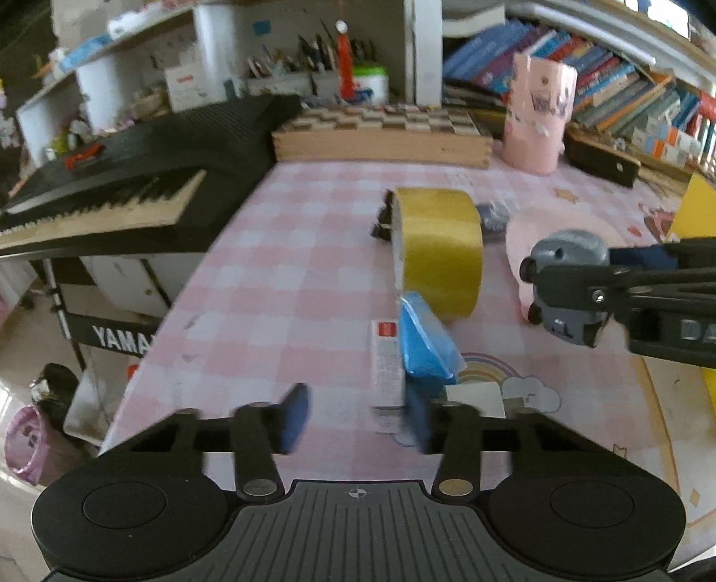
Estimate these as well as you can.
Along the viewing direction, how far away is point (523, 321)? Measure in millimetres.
220 millimetres.
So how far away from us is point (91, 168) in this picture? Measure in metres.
0.46 metres.
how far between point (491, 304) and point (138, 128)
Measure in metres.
0.76 metres.
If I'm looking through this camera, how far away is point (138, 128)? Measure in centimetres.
53 centimetres.
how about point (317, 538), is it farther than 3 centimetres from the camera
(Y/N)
Y.
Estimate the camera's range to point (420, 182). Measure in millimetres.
365 millimetres.
